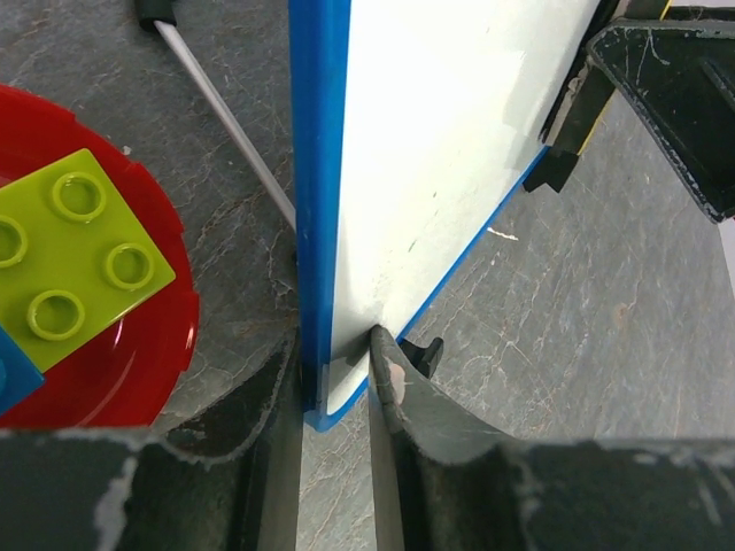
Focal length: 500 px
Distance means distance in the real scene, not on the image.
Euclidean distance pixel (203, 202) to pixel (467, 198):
8.7cm
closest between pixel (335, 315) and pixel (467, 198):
Pixel (335, 315)
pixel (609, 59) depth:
18.6cm
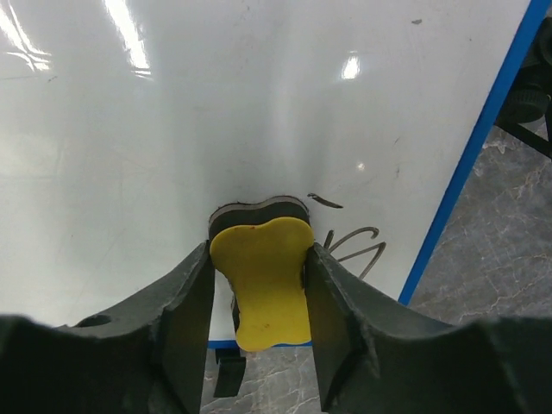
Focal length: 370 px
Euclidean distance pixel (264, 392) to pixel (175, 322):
16.2cm
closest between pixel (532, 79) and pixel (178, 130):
Pixel (178, 130)
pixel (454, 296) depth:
24.2cm
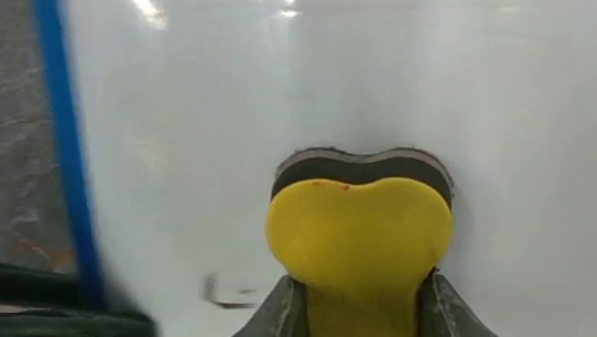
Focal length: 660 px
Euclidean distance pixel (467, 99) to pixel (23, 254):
16.7cm
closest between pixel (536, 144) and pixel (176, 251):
Pixel (536, 144)
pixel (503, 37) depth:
13.1cm
